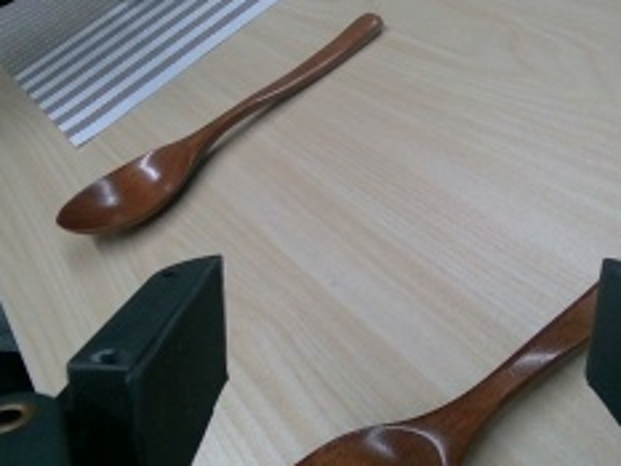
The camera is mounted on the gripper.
Between the spot at (494, 166) and the spot at (243, 331), what's the distance? (Unit: centimetres)
Approx. 11.0 cm
Between the spot at (163, 400) and the spot at (297, 275), what's the distance? (Unit: centimetres)
Approx. 14.0 cm
Between the spot at (606, 142) and the spot at (283, 179), what's the distance? (Unit: centimetres)
Approx. 12.9 cm
If you measured from the camera, would the spot at (30, 193) or the spot at (243, 331) be closer?
The spot at (243, 331)
Range to the spot at (163, 400)? (Unit: centimetres)
Approx. 7.6 cm
